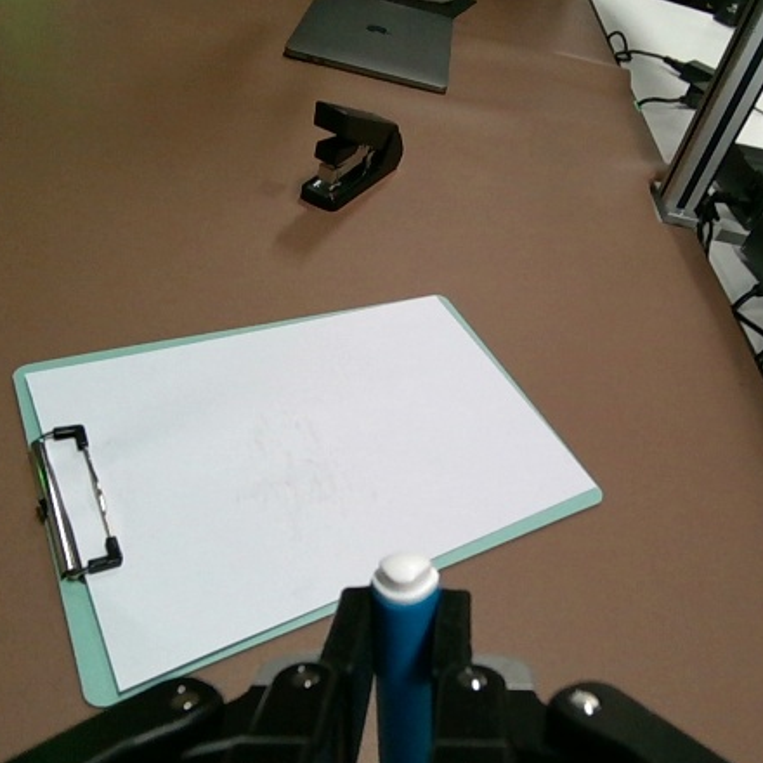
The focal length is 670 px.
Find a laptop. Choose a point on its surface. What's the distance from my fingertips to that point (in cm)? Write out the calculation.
Where the fingertips would meet: pixel (409, 634), depth ≈ 16.4 cm
Laptop: pixel (354, 32), depth ≈ 92.9 cm
Forward = object depth - fingertip depth = 92.9 - 16.4 = 76.5 cm
Right of the fingertips ≈ -12.7 cm
Down from the fingertips ≈ -55.8 cm
Total distance = sqrt(forward^2 + right^2 + down^2) = sqrt(76.5^2 + (-12.7)^2 + (-55.8)^2) = 95.5 cm
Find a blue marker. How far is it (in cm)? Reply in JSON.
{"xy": [404, 581], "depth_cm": 14.1}
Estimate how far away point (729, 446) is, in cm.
51.3
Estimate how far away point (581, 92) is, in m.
1.017
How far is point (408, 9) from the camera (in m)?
1.062
